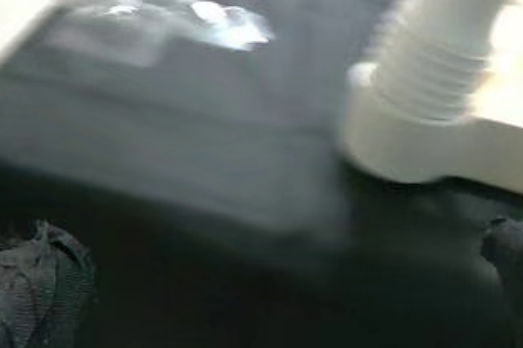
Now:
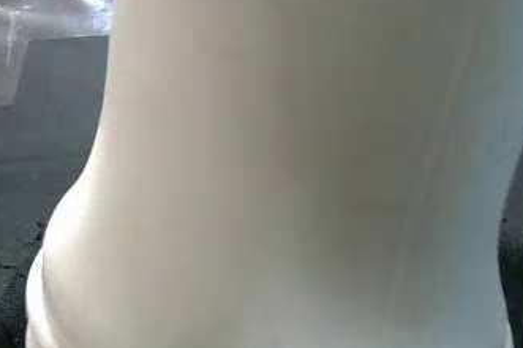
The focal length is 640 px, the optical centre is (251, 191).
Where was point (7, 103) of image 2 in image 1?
[147, 67]
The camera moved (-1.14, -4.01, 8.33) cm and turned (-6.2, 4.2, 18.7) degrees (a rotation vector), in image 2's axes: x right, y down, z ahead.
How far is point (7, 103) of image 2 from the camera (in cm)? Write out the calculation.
Same point in image 1: (147, 67)
Lens distortion: small
With the camera's turn undone = (147, 67) rotated by (6.2, -4.2, -18.7) degrees = (48, 42)
Parallax in y = 42 - 103 = -61 px
Pixels from centre = 42 - 191 = -149 px
Depth = (focal length * move down - pixels from centre * move ahead) / parallax = (640 * (-4.01) - (-149) * 8.33) / (-61) = (-2566.4 - (-1241.17)) / (-61) = -1325.23 / (-61) = 21.7 cm
